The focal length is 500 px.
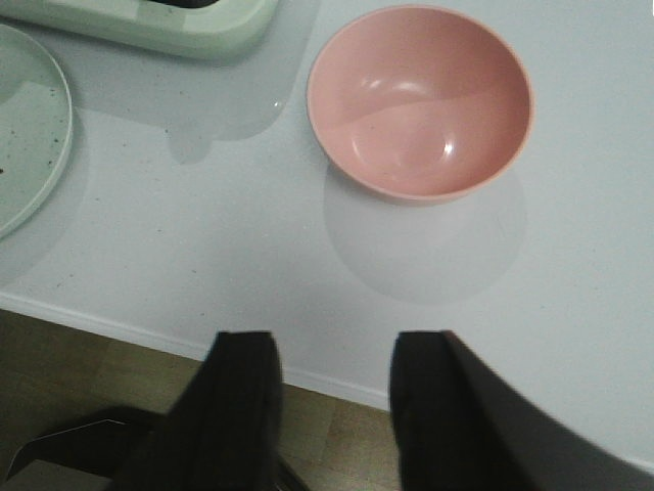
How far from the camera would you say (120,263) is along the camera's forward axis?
0.330 m

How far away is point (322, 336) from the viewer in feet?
1.035

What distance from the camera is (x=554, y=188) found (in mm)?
347

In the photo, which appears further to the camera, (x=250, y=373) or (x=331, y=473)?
(x=331, y=473)

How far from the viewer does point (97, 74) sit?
375 mm

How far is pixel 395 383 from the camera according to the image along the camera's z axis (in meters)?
0.105

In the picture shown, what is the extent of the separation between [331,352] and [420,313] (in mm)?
62

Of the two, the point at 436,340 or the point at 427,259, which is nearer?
the point at 436,340

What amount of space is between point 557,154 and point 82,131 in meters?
0.335

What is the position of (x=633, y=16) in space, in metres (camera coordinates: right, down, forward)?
(0.240, -0.168, 0.394)

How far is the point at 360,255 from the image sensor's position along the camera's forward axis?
0.333 m

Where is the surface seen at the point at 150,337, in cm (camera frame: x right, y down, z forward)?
(-10.8, 6.5, 31.7)

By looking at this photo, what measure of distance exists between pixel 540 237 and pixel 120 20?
12.06 inches

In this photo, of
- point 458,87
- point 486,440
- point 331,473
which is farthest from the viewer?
point 331,473

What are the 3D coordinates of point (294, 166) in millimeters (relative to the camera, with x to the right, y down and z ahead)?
(-20, -47, 354)

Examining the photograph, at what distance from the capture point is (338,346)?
31.3 cm

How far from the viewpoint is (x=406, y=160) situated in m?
0.342

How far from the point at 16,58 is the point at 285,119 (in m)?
0.201

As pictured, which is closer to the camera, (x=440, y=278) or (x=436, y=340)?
(x=436, y=340)

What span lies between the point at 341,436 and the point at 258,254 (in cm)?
80.1

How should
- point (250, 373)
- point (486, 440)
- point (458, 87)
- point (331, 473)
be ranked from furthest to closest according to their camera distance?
1. point (331, 473)
2. point (458, 87)
3. point (250, 373)
4. point (486, 440)

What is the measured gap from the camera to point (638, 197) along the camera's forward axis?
0.344 m

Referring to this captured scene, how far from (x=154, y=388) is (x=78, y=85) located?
2.627 ft
